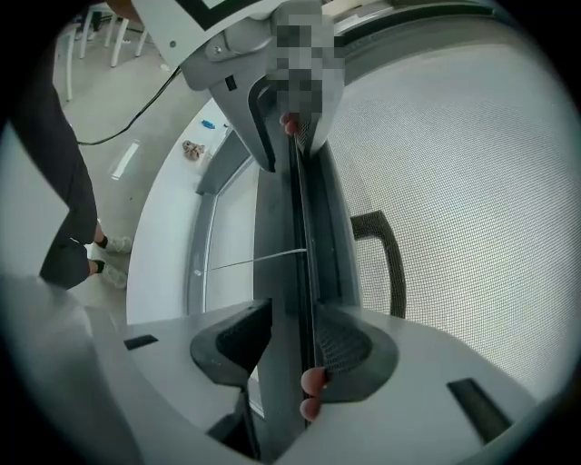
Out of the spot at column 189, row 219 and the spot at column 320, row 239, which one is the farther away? the spot at column 189, row 219
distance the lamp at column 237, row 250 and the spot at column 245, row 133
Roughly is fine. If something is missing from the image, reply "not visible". not visible
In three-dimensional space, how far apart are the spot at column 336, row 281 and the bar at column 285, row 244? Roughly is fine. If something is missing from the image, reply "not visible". about 6 cm
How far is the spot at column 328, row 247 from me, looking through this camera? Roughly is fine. about 12 cm
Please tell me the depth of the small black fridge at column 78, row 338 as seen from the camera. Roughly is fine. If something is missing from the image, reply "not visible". not visible
